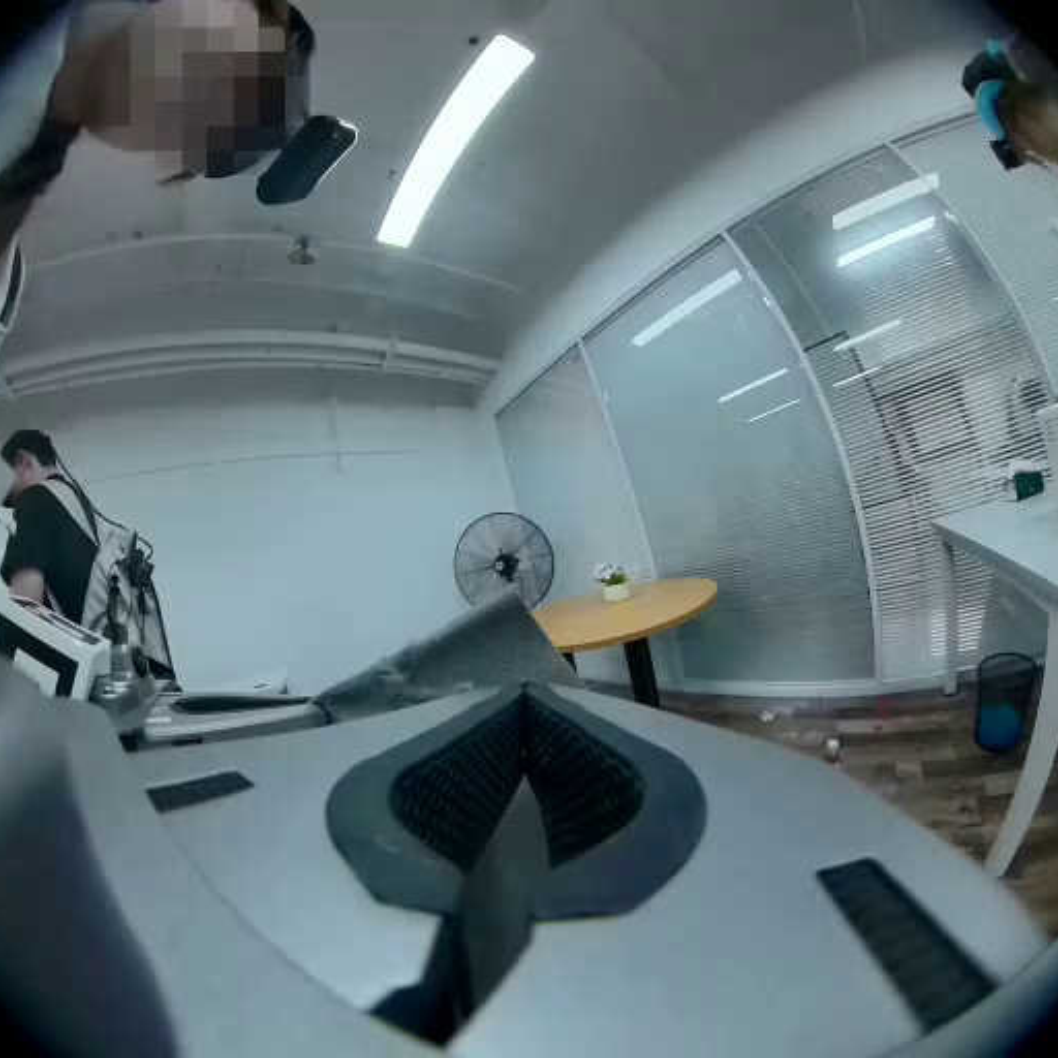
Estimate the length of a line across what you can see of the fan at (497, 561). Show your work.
True size ≈ 72.6 cm
Edge pixels: (455, 561), (552, 561)
Apparent size = 552 − 455 = 97 px
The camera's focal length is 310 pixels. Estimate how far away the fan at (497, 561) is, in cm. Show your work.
Depth = focal length × true size ÷ apparent size = 310 × 72.6 ÷ 97 = 232.0 cm
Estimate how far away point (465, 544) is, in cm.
230.4
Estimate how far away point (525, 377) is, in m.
2.374
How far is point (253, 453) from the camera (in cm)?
173.6
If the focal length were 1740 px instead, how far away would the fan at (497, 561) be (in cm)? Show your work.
Depth = focal length × true size ÷ apparent size = 1740 × 72.6 ÷ 97 = 1302.3 cm
